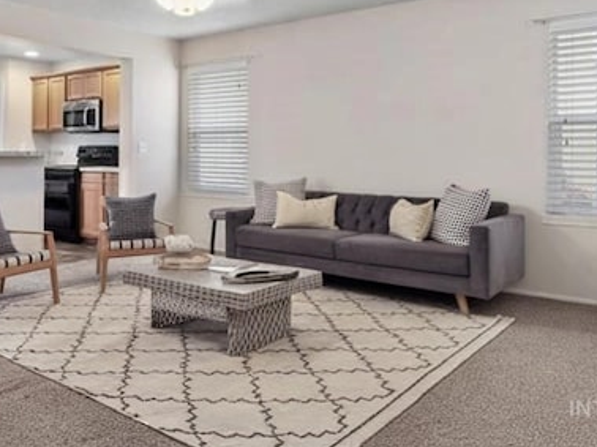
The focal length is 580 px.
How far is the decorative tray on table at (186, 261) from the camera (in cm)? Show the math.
Opposite edges: (156, 261), (211, 261)
True span ≈ 34.3 cm
Apparent span = 211 - 156 = 55 px
Distance = focal length · true span / apparent span = 580 · 34.3 / 55 = 361.7 cm
